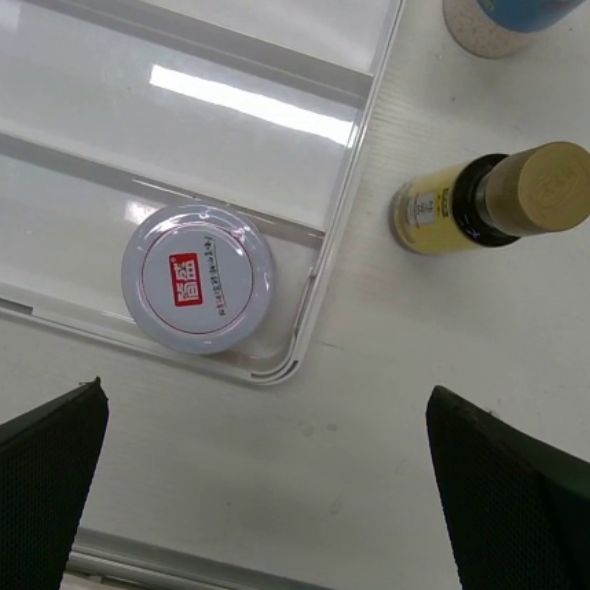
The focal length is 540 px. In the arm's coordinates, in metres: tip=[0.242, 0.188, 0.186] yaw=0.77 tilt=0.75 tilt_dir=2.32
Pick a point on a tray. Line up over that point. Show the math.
Tray: pixel (19, 131)
Where the gripper would land: (270, 327)
Error right in the image ≈ -0.140 m
Error up in the image ≈ 0.107 m
Image right, in the arm's axes = (cos(yaw), sin(yaw)) = (cos(0.77), sin(0.77)) = (0.718, 0.696)
Image up, in the arm's axes = (-sin(yaw), cos(yaw)) = (-0.696, 0.718)
Move = error right × image right + error up × image up = -0.140 × (0.718, 0.696) + 0.107 × (-0.696, 0.718) = (-0.175, -0.021) m
Target = tip + move = (0.242, 0.188) + (-0.175, -0.021) = (0.067, 0.167) m
Length of the move = √((-0.175)² + (-0.021)²) = 0.176 m
Already lined up (within 0.02 m)? 0.176 ≥ 0.02, so no
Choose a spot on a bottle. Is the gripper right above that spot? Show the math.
Bottle: pixel (487, 202)
Where the gripper would land: (270, 327)
Error right in the image ≈ 0.076 m
Error up in the image ≈ 0.058 m
Image right, in the arm's axes = (cos(yaw), sin(yaw)) = (cos(0.77), sin(0.77)) = (0.718, 0.696)
Image up, in the arm's axes = (-sin(yaw), cos(yaw)) = (-0.696, 0.718)
Move = error right × image right + error up × image up = 0.076 × (0.718, 0.696) + 0.058 × (-0.696, 0.718) = (0.014, 0.095) m
Target = tip + move = (0.242, 0.188) + (0.014, 0.095) = (0.256, 0.283) m
Length of the move = √(0.014² + 0.095²) = 0.096 m
Lined up (within 0.02 m)? 0.096 ≥ 0.02, so no
